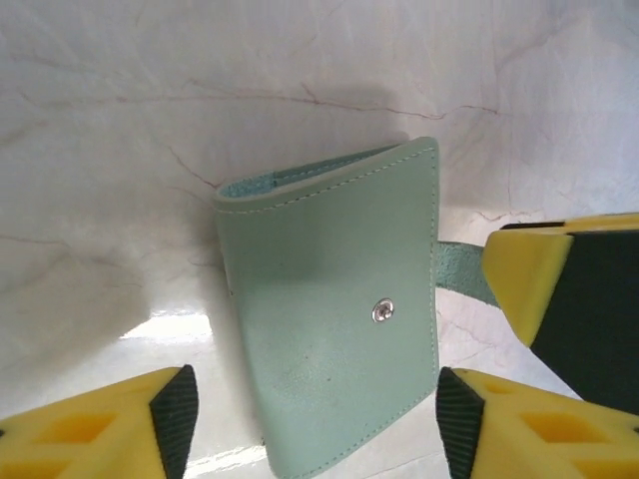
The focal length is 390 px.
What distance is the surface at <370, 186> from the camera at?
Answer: 11.1 cm
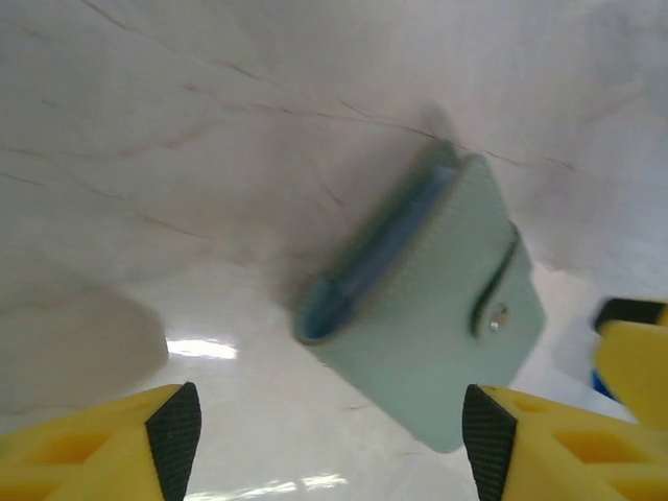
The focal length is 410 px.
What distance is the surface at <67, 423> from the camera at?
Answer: 7.0 cm
